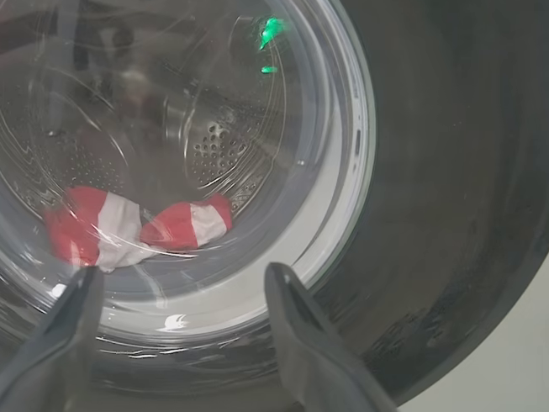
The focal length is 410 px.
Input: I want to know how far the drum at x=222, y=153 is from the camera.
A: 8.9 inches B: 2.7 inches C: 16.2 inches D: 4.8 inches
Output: C: 16.2 inches
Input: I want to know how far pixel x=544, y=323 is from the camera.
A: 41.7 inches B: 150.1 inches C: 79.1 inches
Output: A: 41.7 inches
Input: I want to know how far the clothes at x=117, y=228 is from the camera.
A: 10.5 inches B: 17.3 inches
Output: B: 17.3 inches
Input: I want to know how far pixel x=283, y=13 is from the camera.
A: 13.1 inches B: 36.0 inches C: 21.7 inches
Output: A: 13.1 inches
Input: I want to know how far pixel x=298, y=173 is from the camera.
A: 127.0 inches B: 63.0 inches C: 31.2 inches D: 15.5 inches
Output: D: 15.5 inches
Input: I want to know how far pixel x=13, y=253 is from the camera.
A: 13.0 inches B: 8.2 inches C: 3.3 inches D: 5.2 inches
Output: A: 13.0 inches
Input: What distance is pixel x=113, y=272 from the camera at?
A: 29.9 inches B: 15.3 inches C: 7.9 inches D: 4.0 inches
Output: B: 15.3 inches
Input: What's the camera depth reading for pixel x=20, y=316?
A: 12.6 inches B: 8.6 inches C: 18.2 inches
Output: A: 12.6 inches
